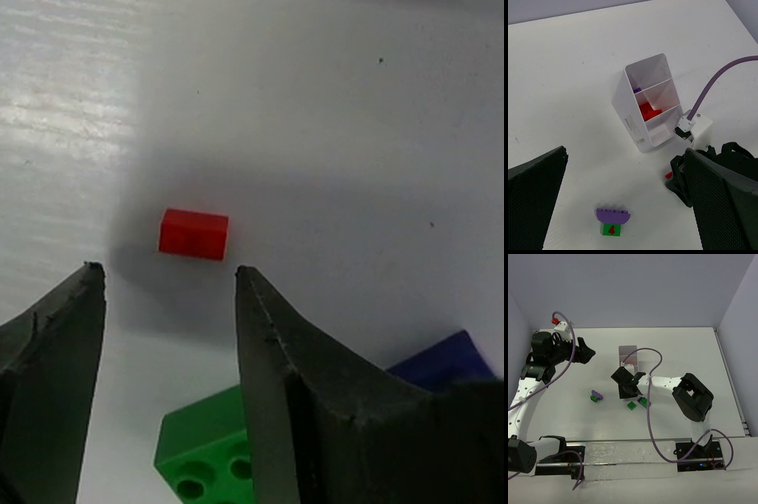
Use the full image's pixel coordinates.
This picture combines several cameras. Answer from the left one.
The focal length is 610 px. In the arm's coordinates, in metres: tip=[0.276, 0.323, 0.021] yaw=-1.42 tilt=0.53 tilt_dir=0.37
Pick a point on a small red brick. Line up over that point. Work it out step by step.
Small red brick: pixel (193, 233)
Spot straight below the gripper: (173, 265)
Gap right in the image ≈ 0.006 m
Gap up in the image ≈ 0.012 m
Image right, in the arm's axes = (cos(yaw), sin(yaw)) = (cos(-1.42), sin(-1.42)) = (0.150, -0.989)
Image up, in the arm's axes = (-sin(yaw), cos(yaw)) = (0.989, 0.150)
Move = gap right * image right + gap up * image up = 0.006 * (0.150, -0.989) + 0.012 * (0.989, 0.150) = (0.013, -0.004) m
New position = tip + move = (0.276, 0.323) + (0.013, -0.004) = (0.289, 0.319) m
Length of the move = sqrt(0.013^2 + (-0.004)^2) = 0.014 m
Already lined up (within 0.02 m)? 0.014 < 0.02, so yes
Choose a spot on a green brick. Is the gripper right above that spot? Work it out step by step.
Green brick: pixel (213, 465)
Spot straight below the gripper: (173, 265)
Gap right in the image ≈ 0.012 m
Gap up in the image ≈ -0.048 m
Image right, in the arm's axes = (cos(yaw), sin(yaw)) = (cos(-1.42), sin(-1.42)) = (0.150, -0.989)
Image up, in the arm's axes = (-sin(yaw), cos(yaw)) = (0.989, 0.150)
Move = gap right * image right + gap up * image up = 0.012 * (0.150, -0.989) + (-0.048) * (0.989, 0.150) = (-0.046, -0.019) m
New position = tip + move = (0.276, 0.323) + (-0.046, -0.019) = (0.230, 0.304) m
Length of the move = sqrt((-0.046)^2 + (-0.019)^2) = 0.050 m
Lined up (within 0.02 m)? 0.050 >= 0.02, so no
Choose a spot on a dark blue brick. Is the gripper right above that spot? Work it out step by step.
Dark blue brick: pixel (443, 358)
Spot straight below the gripper: (173, 265)
Gap right in the image ≈ 0.070 m
Gap up in the image ≈ -0.021 m
Image right, in the arm's axes = (cos(yaw), sin(yaw)) = (cos(-1.42), sin(-1.42)) = (0.150, -0.989)
Image up, in the arm's axes = (-sin(yaw), cos(yaw)) = (0.989, 0.150)
Move = gap right * image right + gap up * image up = 0.070 * (0.150, -0.989) + (-0.021) * (0.989, 0.150) = (-0.010, -0.072) m
New position = tip + move = (0.276, 0.323) + (-0.010, -0.072) = (0.266, 0.251) m
Length of the move = sqrt((-0.010)^2 + (-0.072)^2) = 0.073 m
Lined up (within 0.02 m)? 0.073 >= 0.02, so no
